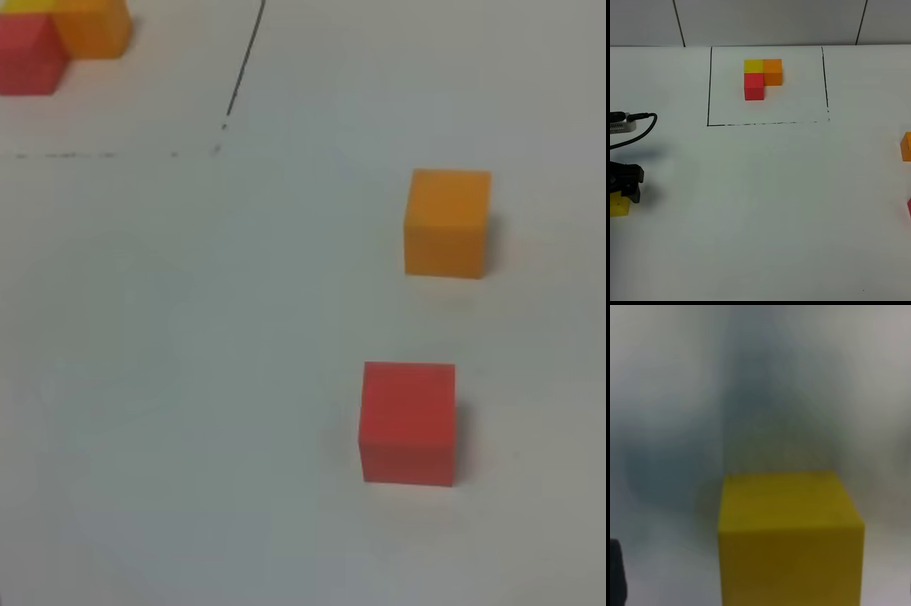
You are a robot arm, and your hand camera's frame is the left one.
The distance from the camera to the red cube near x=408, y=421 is 36 cm.
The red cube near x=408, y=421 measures 4 cm across.
